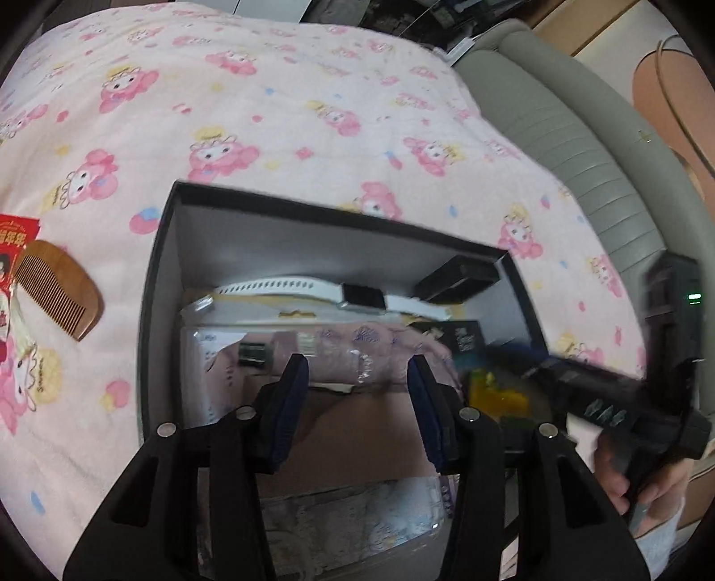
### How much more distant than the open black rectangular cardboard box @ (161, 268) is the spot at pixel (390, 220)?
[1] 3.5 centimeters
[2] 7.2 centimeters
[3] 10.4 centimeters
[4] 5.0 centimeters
2

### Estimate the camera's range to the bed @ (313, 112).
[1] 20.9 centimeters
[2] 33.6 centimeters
2

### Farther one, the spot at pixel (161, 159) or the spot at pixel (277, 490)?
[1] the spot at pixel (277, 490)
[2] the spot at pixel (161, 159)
2

